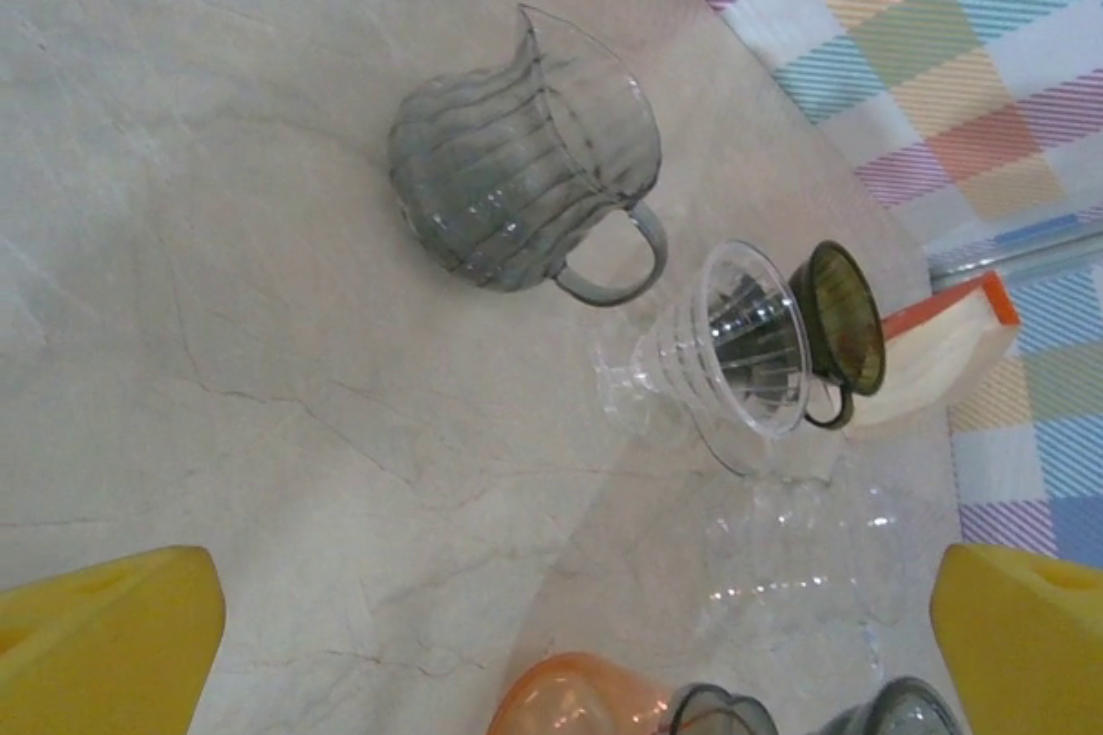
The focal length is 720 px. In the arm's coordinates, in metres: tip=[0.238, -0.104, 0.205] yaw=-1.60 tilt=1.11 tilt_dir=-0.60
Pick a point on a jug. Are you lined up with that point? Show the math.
Jug: pixel (514, 156)
Where the gripper would land, going straight down: (112, 605)
Error right in the picture ≈ 0.088 m
Error up in the picture ≈ 0.168 m
Picture right, in the arm's axes = (cos(yaw), sin(yaw)) = (cos(-1.60), sin(-1.60)) = (-0.029, -1.000)
Picture up, in the arm's axes = (-sin(yaw), cos(yaw)) = (1.000, -0.029)
Move = error right * picture right + error up * picture up = 0.088 * (-0.029, -1.000) + 0.168 * (1.000, -0.029) = (0.165, -0.093) m
Target = tip + move = (0.238, -0.104) + (0.165, -0.093) = (0.403, -0.197) m
Distance to move = sqrt(0.165^2 + (-0.093)^2) = 0.189 m
Lined up (within 0.02 m)? 0.189 >= 0.02, so no
